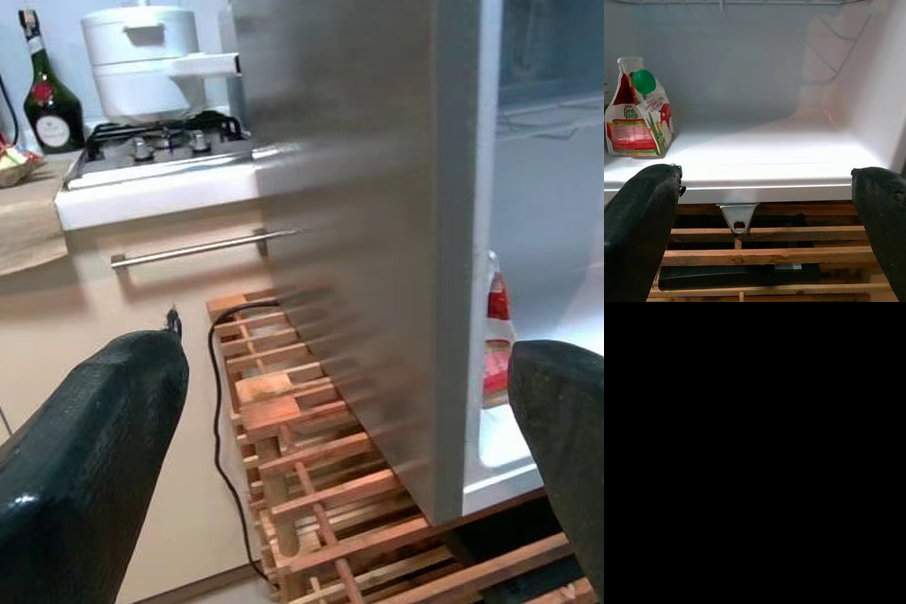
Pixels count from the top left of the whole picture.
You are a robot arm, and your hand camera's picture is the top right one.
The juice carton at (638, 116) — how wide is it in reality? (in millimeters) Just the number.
81
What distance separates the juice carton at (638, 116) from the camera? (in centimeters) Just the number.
30.9
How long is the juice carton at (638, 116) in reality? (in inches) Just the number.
4.9
